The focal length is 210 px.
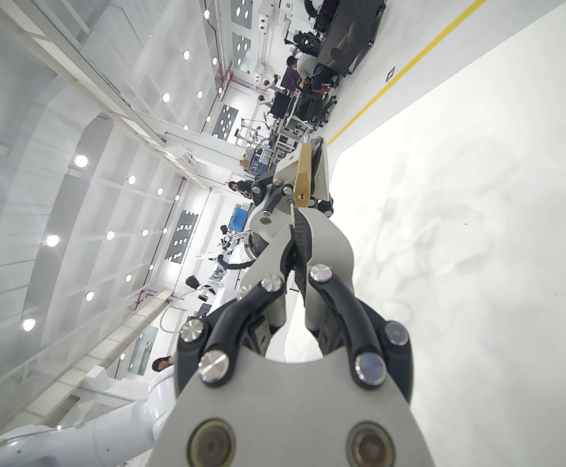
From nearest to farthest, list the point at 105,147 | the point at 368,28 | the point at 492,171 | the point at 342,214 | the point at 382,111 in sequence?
the point at 492,171
the point at 342,214
the point at 382,111
the point at 368,28
the point at 105,147

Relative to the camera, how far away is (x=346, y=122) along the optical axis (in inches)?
119.05

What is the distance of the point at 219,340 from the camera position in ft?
0.209

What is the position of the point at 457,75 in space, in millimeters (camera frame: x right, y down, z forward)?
(228, -203, 268)

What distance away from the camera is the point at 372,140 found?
0.454 m

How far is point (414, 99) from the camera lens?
1.563 m

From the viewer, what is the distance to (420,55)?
165.9cm

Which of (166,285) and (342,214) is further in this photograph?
(166,285)

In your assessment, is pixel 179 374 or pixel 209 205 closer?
pixel 179 374

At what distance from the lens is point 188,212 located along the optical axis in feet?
21.264

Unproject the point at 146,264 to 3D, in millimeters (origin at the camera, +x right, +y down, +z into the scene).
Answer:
(-4248, 1163, 6177)

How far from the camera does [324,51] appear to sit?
3.272 m

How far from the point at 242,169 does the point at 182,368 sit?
6020mm

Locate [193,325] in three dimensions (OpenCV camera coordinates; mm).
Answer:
(-33, 35, 72)

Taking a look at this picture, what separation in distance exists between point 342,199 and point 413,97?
1.647 m

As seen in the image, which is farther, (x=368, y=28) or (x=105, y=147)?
(x=105, y=147)

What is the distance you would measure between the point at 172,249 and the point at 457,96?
7.236 metres

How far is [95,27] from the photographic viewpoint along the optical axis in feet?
9.203

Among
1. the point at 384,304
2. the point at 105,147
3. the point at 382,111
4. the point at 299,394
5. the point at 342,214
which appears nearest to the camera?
the point at 299,394

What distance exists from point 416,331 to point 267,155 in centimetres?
606.0

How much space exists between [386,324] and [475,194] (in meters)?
0.214

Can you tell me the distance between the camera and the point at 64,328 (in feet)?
12.525
